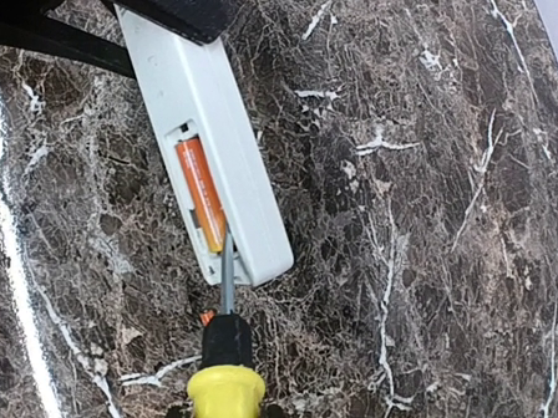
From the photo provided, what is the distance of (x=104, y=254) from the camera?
29.7 centimetres

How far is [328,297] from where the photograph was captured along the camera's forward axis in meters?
0.348

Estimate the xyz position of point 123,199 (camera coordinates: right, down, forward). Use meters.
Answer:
(-0.116, -0.007, 0.305)

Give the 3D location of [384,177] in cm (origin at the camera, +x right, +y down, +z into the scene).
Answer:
(9.4, -2.8, 37.4)

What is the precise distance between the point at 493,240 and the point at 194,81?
380 mm

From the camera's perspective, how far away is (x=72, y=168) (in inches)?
11.63

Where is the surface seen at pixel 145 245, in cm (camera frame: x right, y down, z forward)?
(-10.0, 2.8, 30.7)

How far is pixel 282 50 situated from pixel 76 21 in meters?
0.179

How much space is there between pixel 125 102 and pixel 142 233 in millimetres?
104

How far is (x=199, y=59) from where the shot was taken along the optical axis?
137 mm

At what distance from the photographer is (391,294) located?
1.202ft

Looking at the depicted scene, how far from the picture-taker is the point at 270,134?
34.5cm

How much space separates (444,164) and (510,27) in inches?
9.26

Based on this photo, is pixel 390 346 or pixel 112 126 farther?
pixel 390 346

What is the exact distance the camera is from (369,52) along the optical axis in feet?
1.258

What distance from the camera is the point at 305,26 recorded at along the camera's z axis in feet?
1.201

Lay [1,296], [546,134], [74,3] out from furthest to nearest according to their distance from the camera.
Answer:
[546,134] > [74,3] > [1,296]

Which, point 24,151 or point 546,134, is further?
point 546,134

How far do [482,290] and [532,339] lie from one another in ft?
0.361

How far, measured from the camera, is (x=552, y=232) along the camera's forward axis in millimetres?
443

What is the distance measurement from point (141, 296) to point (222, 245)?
17.9 cm

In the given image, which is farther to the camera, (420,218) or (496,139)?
(496,139)

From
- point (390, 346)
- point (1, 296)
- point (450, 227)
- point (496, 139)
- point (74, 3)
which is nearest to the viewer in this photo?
point (1, 296)
